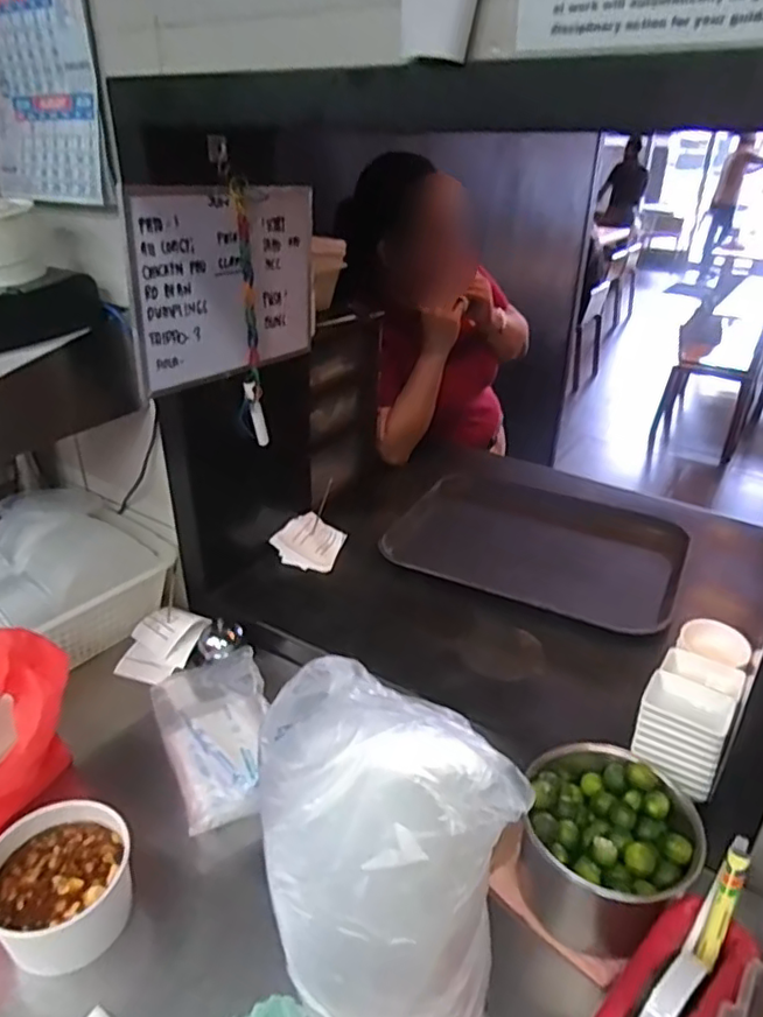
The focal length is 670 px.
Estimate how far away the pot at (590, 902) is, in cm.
62.3
